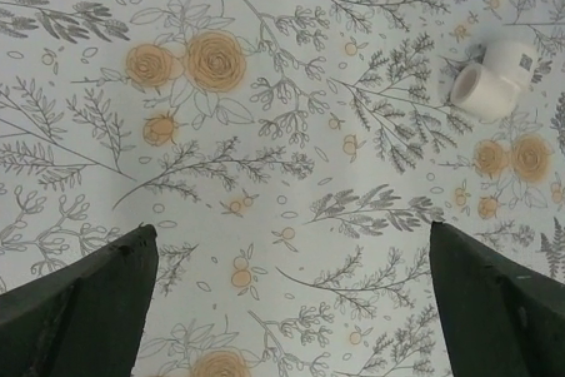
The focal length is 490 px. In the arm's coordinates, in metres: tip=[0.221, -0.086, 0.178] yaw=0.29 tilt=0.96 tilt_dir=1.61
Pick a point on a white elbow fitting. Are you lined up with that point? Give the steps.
White elbow fitting: pixel (486, 89)
Spot straight below the gripper: (205, 217)
Gap right in the image ≈ 0.190 m
Gap up in the image ≈ 0.087 m
Image right, in the arm's axes = (cos(yaw), sin(yaw)) = (cos(0.29), sin(0.29)) = (0.958, 0.286)
Image up, in the arm's axes = (-sin(yaw), cos(yaw)) = (-0.286, 0.958)
Move = gap right * image right + gap up * image up = 0.190 * (0.958, 0.286) + 0.087 * (-0.286, 0.958) = (0.157, 0.138) m
Target = tip + move = (0.221, -0.086) + (0.157, 0.138) = (0.378, 0.052) m
Distance to move = sqrt(0.157^2 + 0.138^2) = 0.209 m
Lined up (within 0.02 m)? 0.209 >= 0.02, so no
